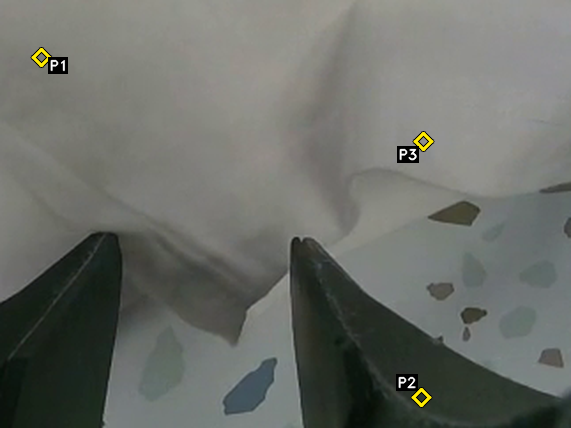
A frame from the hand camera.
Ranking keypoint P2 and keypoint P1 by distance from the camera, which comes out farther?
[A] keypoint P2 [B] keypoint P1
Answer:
[B]
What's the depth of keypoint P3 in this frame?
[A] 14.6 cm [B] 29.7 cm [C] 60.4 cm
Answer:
[A]
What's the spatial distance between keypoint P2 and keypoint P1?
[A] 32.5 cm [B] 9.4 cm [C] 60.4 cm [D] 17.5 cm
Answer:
[B]
